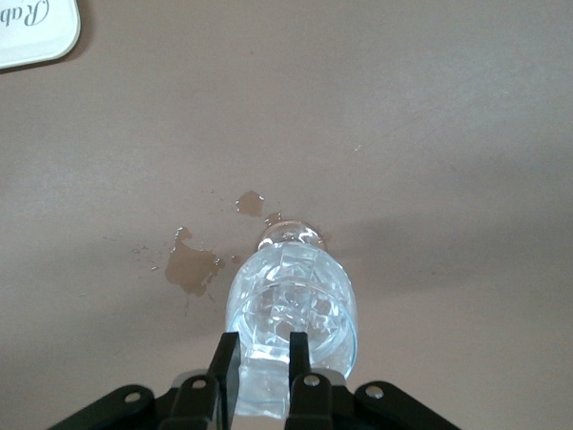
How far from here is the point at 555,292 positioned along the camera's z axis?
1.222 ft

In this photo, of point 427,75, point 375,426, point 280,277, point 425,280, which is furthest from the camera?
point 425,280

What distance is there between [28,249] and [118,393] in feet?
1.12

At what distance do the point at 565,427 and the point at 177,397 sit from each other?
1.539ft

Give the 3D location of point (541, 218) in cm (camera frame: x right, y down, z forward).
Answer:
(25.4, 0.4, 36.3)

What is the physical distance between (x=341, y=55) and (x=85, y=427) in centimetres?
34.2

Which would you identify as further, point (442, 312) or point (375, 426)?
point (442, 312)

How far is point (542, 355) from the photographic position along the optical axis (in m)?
0.38

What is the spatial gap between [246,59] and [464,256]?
0.949 feet

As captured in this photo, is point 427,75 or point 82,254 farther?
point 82,254

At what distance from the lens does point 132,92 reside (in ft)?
1.16

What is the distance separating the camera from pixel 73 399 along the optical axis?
0.39 metres

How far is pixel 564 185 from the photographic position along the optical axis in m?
0.36

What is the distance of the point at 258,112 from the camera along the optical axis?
0.35 metres

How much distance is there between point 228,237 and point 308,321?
7.84 inches

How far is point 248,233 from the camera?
369 millimetres

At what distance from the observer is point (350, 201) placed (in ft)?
1.19

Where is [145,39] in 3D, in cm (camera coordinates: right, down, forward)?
(-13.3, -16.6, 34.8)

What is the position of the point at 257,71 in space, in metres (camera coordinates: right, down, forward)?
(-0.027, -0.137, 0.350)

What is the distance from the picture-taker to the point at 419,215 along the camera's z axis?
1.197 feet

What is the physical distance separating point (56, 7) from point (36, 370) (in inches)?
14.44

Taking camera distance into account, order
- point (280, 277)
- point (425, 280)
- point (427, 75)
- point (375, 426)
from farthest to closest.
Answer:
point (425, 280)
point (427, 75)
point (280, 277)
point (375, 426)

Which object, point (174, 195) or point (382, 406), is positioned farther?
point (174, 195)
